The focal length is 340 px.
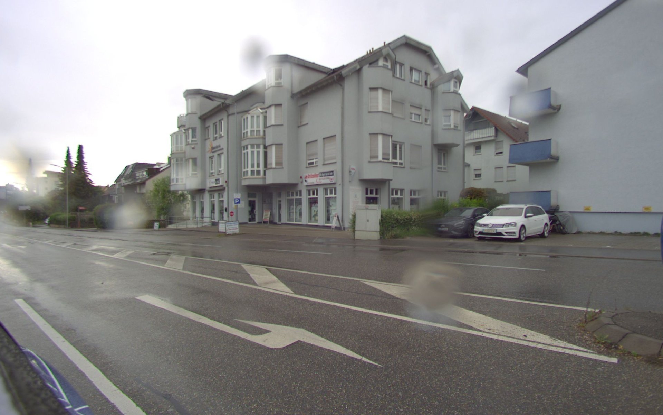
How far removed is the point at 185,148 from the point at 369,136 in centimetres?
2024

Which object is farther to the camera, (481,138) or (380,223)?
(481,138)

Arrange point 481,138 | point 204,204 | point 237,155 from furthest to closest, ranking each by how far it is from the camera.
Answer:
point 481,138, point 204,204, point 237,155

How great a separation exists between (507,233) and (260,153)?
60.5 ft

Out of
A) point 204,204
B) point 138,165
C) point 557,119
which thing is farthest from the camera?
point 138,165

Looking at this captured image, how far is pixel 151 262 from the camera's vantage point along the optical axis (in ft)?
35.1

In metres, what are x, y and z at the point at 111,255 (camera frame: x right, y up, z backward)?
(-7.98, -1.79, -12.82)

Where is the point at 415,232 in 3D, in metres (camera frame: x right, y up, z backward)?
(4.45, -1.28, -17.20)

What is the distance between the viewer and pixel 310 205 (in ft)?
82.4

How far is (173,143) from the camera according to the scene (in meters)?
33.9

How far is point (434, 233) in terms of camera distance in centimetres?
1597

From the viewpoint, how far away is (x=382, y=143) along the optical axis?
21.6 meters

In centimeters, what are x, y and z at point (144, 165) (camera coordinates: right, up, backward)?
(-3805, 819, -7193)

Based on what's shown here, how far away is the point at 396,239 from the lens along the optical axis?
51.7 feet

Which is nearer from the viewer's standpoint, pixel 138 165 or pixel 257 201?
pixel 257 201

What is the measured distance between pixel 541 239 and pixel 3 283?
18.5 m

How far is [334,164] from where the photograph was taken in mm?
21985

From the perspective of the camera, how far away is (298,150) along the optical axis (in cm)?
2531

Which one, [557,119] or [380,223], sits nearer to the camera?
[380,223]

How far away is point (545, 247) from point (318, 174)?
1431 cm

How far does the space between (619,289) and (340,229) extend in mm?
14376

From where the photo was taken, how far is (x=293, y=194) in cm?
2933

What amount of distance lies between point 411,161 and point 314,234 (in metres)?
9.74
